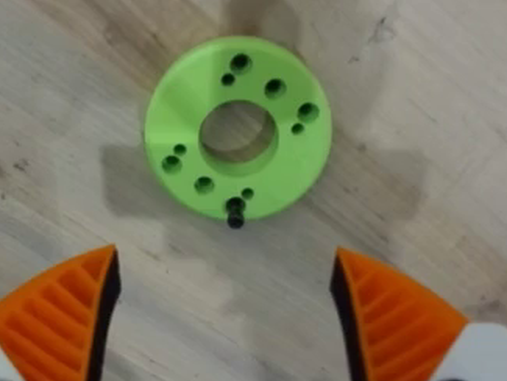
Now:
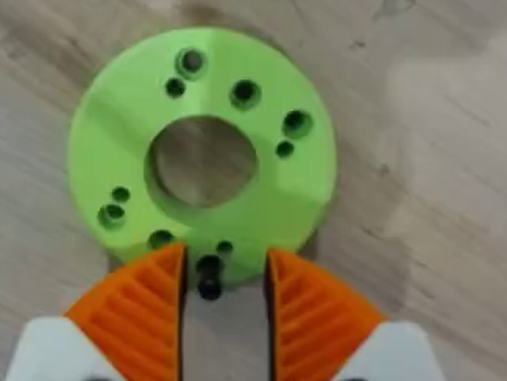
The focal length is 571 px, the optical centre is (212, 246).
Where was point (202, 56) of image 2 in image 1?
[247, 59]
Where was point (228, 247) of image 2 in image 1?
[250, 193]
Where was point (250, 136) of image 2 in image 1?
[275, 117]
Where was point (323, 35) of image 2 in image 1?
[331, 49]
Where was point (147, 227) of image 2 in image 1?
[195, 173]
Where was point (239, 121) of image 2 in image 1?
[268, 106]
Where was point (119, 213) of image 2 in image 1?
[175, 161]
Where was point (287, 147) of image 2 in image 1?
[299, 127]
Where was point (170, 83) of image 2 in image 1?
[225, 76]
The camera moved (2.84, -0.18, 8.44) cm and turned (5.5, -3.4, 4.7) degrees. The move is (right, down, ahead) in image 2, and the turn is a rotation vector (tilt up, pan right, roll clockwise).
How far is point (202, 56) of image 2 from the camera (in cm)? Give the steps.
Same point in image 1: (247, 59)
Lens distortion: small
With the camera's turn undone = (247, 59) rotated by (-5.5, 3.4, -4.7) degrees = (267, 114)
Shift in x = 267 - 202 = 65 px
Pixels from centre = 267 - 212 = 55 px
Depth = (focal length * move right - pixels from centre * move ahead) / shift = (571 * 2.84 - 55 * 8.44) / 65 = (1621.64 - 464.2) / 65 = 1157.44 / 65 = 17.8 cm
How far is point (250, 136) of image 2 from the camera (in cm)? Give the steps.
Same point in image 1: (275, 117)
Lens distortion: small
With the camera's turn undone = (275, 117) rotated by (-5.5, 3.4, -4.7) degrees = (300, 167)
Shift in x = 300 - 250 = 50 px
Pixels from centre = 300 - 212 = 88 px
Depth = (focal length * move right - pixels from centre * move ahead) / shift = (571 * 2.84 - 88 * 8.44) / 50 = (1621.64 - 742.72) / 50 = 878.92 / 50 = 17.6 cm
